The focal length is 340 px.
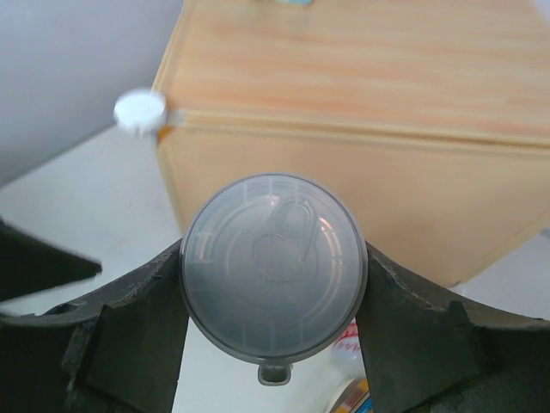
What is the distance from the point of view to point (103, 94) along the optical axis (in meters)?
0.670

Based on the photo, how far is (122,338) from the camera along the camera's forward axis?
2.89 inches

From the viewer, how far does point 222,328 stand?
108mm

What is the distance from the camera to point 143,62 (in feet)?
2.284

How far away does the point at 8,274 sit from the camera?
0.250 metres

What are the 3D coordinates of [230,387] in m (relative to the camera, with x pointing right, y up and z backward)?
(-0.060, -0.231, -0.425)

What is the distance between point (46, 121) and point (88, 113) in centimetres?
7.9

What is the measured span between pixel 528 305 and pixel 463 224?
0.284 meters

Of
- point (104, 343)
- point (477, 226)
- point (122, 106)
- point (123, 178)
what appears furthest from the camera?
point (123, 178)

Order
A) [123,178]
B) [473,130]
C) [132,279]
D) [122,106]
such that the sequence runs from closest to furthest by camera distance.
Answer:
1. [132,279]
2. [122,106]
3. [473,130]
4. [123,178]

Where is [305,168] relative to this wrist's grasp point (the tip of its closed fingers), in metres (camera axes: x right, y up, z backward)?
(0.026, 0.050, -0.143)

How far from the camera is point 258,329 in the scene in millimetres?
107

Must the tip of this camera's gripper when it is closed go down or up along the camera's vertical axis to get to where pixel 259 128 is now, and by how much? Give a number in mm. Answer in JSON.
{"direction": "up", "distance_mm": 77}

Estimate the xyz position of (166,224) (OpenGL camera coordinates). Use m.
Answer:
(-0.182, -0.030, -0.547)

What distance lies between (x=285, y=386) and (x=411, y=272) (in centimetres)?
39.6

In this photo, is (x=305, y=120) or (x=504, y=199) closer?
(x=305, y=120)

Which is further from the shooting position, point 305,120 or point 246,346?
point 305,120

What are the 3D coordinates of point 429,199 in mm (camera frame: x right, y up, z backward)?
(147, 7, -325)

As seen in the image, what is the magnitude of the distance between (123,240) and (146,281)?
1.572ft

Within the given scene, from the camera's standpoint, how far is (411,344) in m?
0.077

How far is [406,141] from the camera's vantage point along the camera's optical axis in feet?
0.868

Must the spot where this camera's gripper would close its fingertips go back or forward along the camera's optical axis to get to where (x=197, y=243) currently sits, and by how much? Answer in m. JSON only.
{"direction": "back", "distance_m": 0.033}

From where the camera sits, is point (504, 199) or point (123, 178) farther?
point (123, 178)

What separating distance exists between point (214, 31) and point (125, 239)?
0.350m

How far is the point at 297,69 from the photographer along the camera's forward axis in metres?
0.299

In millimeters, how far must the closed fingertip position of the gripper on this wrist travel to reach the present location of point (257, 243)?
36

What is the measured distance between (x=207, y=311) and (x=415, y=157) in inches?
9.03
